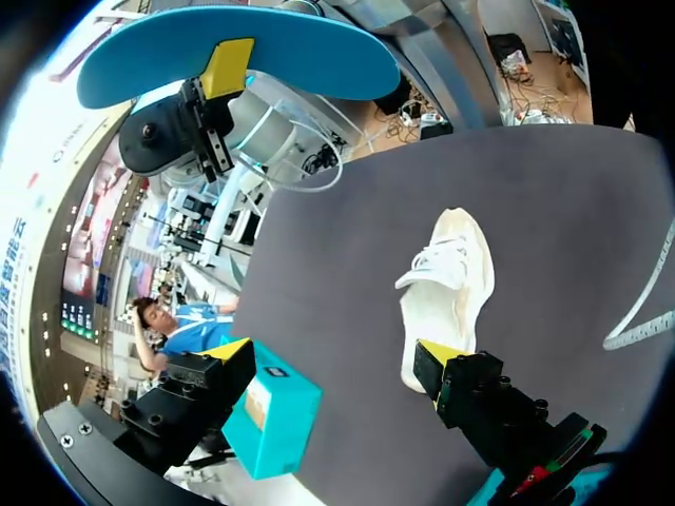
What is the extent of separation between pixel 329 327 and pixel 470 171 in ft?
1.533

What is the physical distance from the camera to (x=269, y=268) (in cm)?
81.8

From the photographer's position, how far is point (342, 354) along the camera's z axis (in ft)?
1.497

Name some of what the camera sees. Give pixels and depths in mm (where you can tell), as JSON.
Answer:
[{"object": "insole", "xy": [286, 54]}, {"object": "shoe", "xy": [448, 278], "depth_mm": 202}]

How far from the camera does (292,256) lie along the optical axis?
72.3 centimetres

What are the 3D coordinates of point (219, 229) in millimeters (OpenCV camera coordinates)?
(-1100, -279, 1920)

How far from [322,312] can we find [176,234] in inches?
92.62

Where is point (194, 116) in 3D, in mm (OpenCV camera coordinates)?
(-115, -116, 128)

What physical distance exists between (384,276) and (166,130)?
1.418 feet

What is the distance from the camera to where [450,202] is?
385 millimetres

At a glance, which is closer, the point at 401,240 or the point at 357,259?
the point at 401,240

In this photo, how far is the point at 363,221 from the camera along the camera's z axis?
0.541 m

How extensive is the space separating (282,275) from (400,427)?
0.574 meters

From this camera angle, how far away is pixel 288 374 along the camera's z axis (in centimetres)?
49.3

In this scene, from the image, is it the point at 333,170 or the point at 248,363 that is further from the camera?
the point at 333,170

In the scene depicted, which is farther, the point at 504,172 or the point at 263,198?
the point at 263,198

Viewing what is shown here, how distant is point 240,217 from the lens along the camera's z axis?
114.39 inches

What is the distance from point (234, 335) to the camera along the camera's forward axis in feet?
2.890
